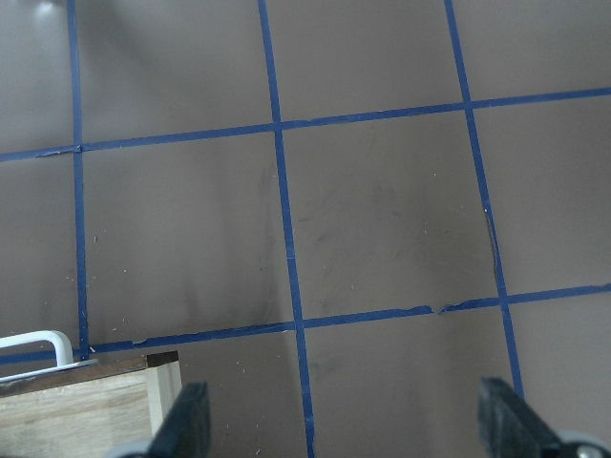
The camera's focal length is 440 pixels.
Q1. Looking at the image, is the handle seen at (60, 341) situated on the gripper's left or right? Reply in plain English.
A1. I'm going with left.

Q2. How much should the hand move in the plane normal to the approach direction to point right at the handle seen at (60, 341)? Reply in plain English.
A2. Move 8.2 inches left and 2.0 inches down.

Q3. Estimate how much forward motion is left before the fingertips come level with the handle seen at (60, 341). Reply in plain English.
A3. 7.2 inches forward.

